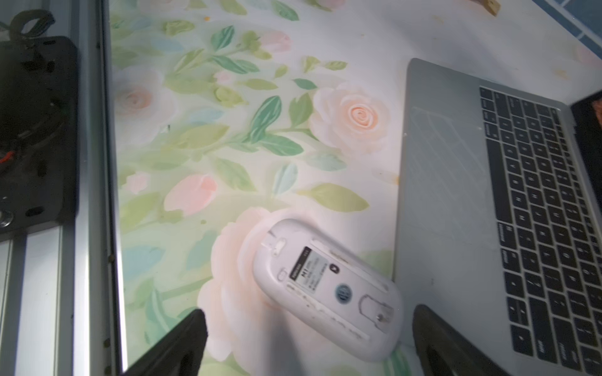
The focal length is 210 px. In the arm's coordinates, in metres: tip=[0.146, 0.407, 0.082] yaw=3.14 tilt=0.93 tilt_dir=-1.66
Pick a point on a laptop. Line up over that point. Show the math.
Laptop: pixel (498, 257)
Where the gripper would land: (296, 311)
Offset right in the image ≈ 0.185 m
Offset up in the image ≈ 0.041 m
Image right, in the arm's axes = (cos(yaw), sin(yaw)) = (cos(3.14), sin(3.14)) = (-1.000, 0.002)
Image up, in the arm's axes = (-sin(yaw), cos(yaw)) = (-0.002, -1.000)
Move = offset right * image right + offset up * image up = 0.185 * (-1.000, 0.002) + 0.041 * (-0.002, -1.000) = (-0.185, -0.041) m
Target = tip + move = (0.146, 0.407) + (-0.185, -0.041) = (-0.039, 0.366) m
Length of the move = sqrt((-0.185)^2 + (-0.041)^2) = 0.189 m
Lined up before moving (within 0.02 m)? 0.189 >= 0.02, so no
